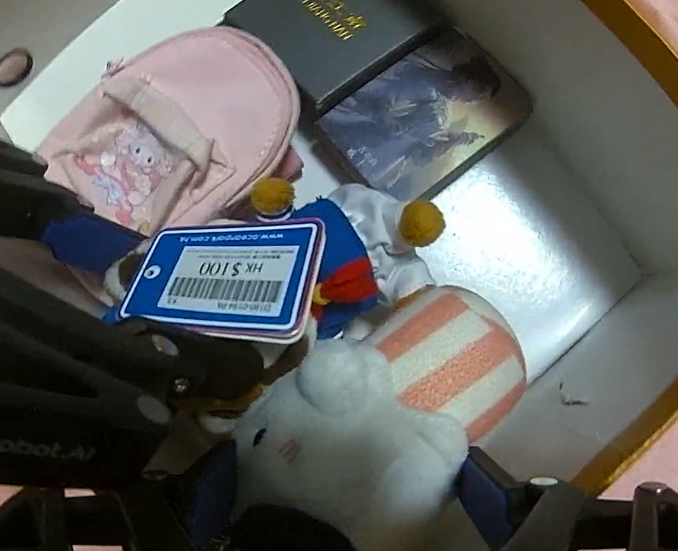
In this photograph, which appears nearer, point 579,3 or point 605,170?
point 579,3

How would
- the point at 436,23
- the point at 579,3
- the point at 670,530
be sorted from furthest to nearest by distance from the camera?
the point at 436,23, the point at 579,3, the point at 670,530

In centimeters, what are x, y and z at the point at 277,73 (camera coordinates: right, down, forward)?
(-2.8, -9.1, 21.1)

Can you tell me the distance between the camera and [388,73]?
0.217 meters

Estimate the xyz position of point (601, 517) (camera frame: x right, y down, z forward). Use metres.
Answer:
(0.048, 0.043, 0.074)

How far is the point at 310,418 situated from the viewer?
0.396 ft

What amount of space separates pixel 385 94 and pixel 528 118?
66 millimetres

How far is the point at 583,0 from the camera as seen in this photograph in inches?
5.08

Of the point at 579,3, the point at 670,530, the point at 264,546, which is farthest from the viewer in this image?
the point at 579,3

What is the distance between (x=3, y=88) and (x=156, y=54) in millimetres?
106

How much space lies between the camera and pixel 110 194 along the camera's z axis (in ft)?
0.607

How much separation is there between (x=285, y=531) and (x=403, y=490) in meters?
0.029

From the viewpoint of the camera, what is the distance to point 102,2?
0.753 ft

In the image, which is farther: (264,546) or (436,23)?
(436,23)

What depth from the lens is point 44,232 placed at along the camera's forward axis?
153mm

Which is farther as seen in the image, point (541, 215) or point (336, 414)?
point (541, 215)

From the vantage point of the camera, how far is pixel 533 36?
0.163 meters

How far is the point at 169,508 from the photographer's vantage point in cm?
7.5

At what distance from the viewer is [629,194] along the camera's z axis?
0.620 ft

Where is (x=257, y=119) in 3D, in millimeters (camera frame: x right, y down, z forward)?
(-36, -69, 213)

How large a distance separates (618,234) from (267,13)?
198 millimetres

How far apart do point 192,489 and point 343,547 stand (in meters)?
0.038

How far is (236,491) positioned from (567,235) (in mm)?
184
